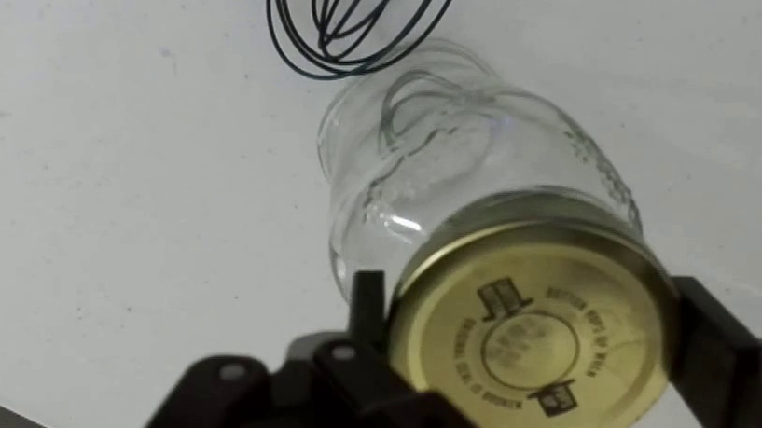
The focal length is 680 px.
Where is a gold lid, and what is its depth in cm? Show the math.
Location: (534, 307)
Opposite edges: (428, 242), (655, 400)
Span in pixels = √((655 − 428)² + (400 − 242)²) = 277 px
Real span ≈ 6.3 cm
Depth = focal length × real span / span in pixels = 680 × 6.3 / 277 = 15.5 cm
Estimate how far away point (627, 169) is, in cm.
33.4
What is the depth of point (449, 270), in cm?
14.1
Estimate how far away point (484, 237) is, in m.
0.140
